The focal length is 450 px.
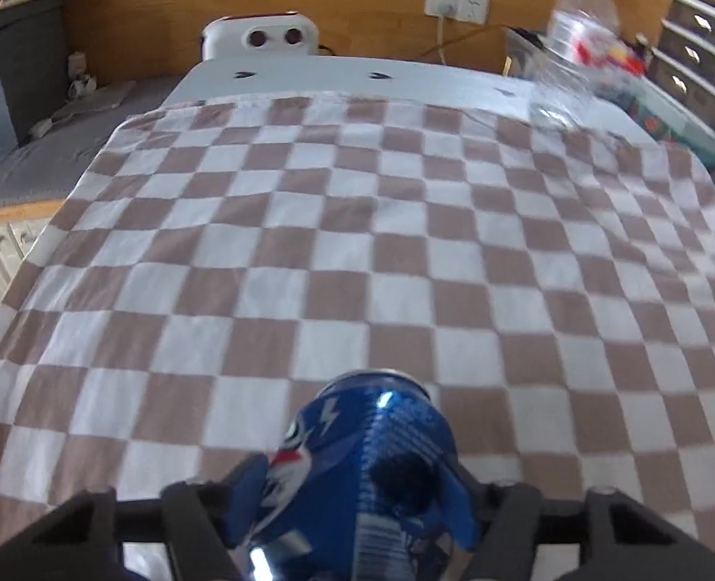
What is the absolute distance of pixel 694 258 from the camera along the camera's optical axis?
336 mm

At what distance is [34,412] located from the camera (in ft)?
0.61

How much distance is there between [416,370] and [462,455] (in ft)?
0.17

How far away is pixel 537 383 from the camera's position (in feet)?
0.74

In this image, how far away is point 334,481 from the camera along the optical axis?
0.11 meters

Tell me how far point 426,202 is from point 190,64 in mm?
1078

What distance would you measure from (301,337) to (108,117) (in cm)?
98.9

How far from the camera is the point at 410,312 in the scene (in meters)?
0.25

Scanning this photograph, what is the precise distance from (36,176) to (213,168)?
2.254 ft

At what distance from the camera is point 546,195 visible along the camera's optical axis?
0.36 metres

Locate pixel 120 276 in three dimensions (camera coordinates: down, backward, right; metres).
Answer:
(-0.013, -0.256, -0.148)

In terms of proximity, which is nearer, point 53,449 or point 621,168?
point 53,449

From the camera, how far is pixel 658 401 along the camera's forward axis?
22.2 cm

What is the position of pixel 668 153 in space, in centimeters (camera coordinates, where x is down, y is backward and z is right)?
(-17.4, -42.0, 36.0)

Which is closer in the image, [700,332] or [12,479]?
[12,479]

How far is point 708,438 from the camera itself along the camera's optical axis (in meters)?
0.21

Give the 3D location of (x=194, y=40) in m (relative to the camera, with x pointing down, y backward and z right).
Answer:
(-0.694, -1.035, -0.433)

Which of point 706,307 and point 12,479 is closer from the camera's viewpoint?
point 12,479

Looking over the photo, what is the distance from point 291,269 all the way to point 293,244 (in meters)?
0.02

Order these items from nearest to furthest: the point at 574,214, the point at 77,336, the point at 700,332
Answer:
the point at 77,336 < the point at 700,332 < the point at 574,214

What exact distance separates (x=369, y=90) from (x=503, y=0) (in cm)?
82.1

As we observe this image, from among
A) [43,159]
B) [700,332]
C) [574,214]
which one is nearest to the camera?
[700,332]

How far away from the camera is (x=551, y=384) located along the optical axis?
0.739 feet
